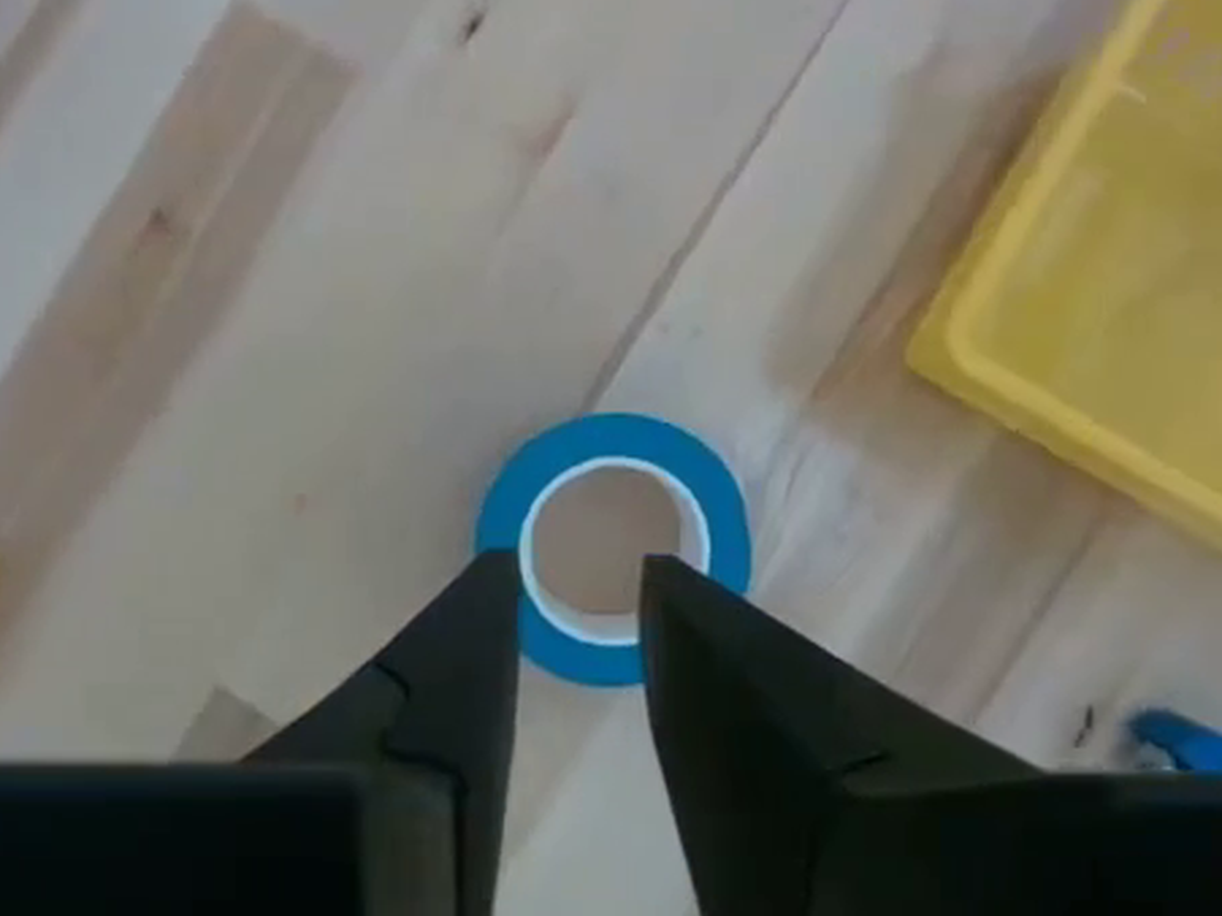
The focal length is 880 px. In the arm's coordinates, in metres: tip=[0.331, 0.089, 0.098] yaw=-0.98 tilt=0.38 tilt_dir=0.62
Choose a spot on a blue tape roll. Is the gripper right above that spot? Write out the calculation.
Blue tape roll: at (583, 646)
Spot straight below the gripper: (544, 525)
Error right in the image ≈ 0.008 m
Error up in the image ≈ -0.024 m
Image right, in the arm's axes = (cos(yaw), sin(yaw)) = (cos(-0.98), sin(-0.98)) = (0.557, -0.830)
Image up, in the arm's axes = (-sin(yaw), cos(yaw)) = (0.830, 0.557)
Move = error right · image right + error up · image up = 0.008 · (0.557, -0.830) + (-0.024) · (0.830, 0.557) = (-0.015, -0.020) m
Goal = tip + move = (0.331, 0.089) + (-0.015, -0.020) = (0.316, 0.069) m
Length of the move = √((-0.015)² + (-0.020)²) = 0.025 m
Lined up (within 0.02 m)? 0.025 ≥ 0.02, so no
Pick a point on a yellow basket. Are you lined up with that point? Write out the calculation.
Yellow basket: at (1142, 323)
Spot straight below the gripper: (544, 525)
Error right in the image ≈ 0.148 m
Error up in the image ≈ 0.049 m
Image right, in the arm's axes = (cos(yaw), sin(yaw)) = (cos(-0.98), sin(-0.98)) = (0.557, -0.830)
Image up, in the arm's axes = (-sin(yaw), cos(yaw)) = (0.830, 0.557)
Move = error right · image right + error up · image up = 0.148 · (0.557, -0.830) + 0.049 · (0.830, 0.557) = (0.123, -0.096) m
Goal = tip + move = (0.331, 0.089) + (0.123, -0.096) = (0.454, -0.007) m
Length of the move = √(0.123² + (-0.096)²) = 0.156 m
Lined up (within 0.02 m)? 0.156 ≥ 0.02, so no
